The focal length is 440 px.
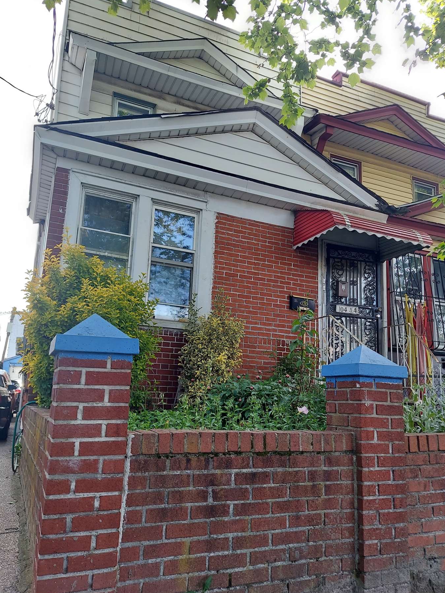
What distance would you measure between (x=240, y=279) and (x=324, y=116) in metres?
5.16

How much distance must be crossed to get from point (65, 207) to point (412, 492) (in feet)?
16.4

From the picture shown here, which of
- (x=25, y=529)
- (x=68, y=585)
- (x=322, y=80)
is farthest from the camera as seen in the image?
(x=322, y=80)

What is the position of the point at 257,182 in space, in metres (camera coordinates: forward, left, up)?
(6.59, -0.53, 1.72)

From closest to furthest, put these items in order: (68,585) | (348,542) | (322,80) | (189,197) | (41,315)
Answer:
(68,585)
(348,542)
(41,315)
(189,197)
(322,80)

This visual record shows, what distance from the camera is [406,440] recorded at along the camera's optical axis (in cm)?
323

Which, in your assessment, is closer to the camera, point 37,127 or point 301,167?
point 37,127

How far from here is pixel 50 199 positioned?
20.5 ft

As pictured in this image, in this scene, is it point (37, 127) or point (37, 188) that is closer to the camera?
point (37, 127)

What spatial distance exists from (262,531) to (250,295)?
412cm

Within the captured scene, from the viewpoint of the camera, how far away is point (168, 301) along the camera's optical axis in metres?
6.21

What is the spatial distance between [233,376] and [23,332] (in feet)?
8.89

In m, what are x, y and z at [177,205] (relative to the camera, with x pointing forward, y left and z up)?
(6.40, 0.66, 1.33)

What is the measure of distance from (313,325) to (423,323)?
6.96ft

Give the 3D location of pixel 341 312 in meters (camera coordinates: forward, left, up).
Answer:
(7.13, -1.94, -0.27)

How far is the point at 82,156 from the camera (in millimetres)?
5756

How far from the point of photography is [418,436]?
10.9ft

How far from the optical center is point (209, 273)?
6.38m

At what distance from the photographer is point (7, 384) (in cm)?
1534

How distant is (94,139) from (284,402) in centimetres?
411

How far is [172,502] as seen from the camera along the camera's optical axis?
2.51m

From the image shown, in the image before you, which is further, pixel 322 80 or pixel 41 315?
pixel 322 80

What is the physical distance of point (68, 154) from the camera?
5.71m
